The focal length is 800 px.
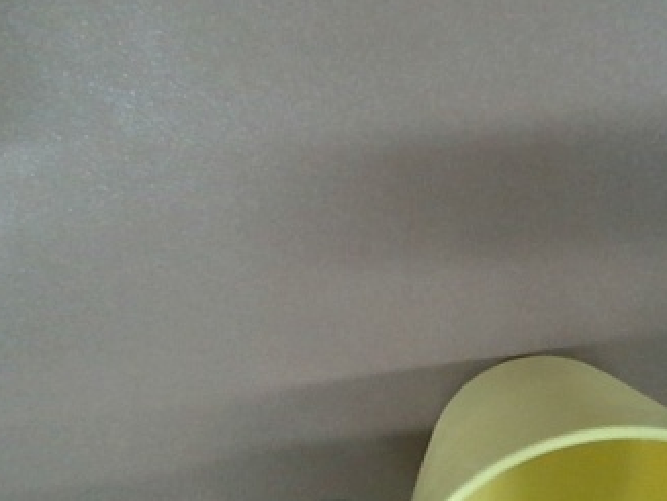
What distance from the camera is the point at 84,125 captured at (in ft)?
0.645

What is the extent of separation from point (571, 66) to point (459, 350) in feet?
0.245

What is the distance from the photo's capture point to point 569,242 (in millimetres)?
191

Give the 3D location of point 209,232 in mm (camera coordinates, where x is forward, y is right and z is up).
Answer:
(198, -29, 4)

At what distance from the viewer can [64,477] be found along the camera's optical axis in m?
0.207

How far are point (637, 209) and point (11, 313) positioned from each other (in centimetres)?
15.5

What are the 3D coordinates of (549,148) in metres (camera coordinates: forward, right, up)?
(0.189, 0.052, 0.025)

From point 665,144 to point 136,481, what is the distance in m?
0.157

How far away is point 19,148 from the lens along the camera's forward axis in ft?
0.651

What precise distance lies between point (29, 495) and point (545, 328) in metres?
0.137

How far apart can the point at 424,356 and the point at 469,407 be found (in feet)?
0.095

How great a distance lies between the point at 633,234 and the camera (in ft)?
0.622

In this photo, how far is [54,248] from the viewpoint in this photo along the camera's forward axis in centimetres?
20.1

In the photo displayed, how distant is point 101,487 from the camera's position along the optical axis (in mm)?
207

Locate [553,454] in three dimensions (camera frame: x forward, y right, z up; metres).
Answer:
(0.195, 0.056, -0.052)

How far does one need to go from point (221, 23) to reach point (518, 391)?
0.108 m

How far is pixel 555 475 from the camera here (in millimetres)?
195

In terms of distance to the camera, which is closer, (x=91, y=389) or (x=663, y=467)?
(x=663, y=467)

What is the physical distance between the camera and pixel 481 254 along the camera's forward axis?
7.61 inches
